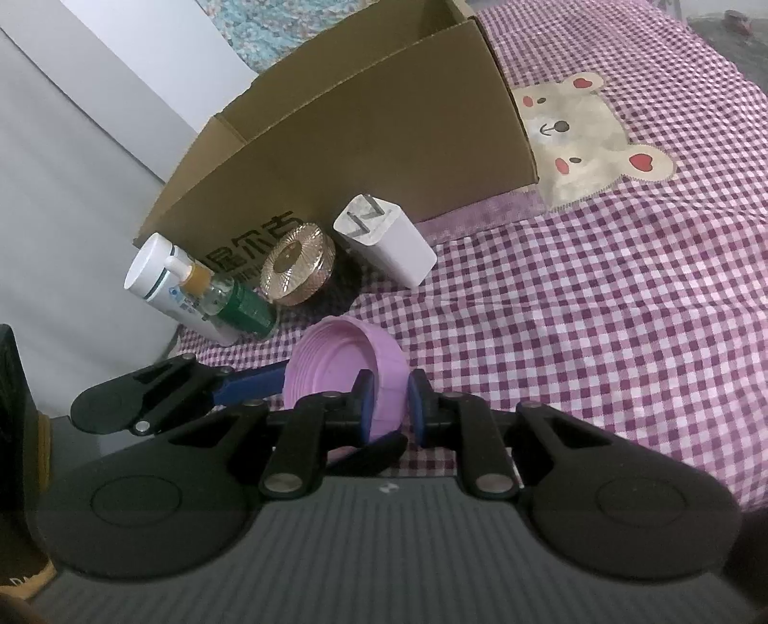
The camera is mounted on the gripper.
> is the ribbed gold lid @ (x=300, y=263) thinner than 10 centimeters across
yes
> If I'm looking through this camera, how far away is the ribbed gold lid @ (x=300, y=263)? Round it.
about 22 centimeters
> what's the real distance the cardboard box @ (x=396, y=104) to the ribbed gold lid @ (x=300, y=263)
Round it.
about 11 centimeters
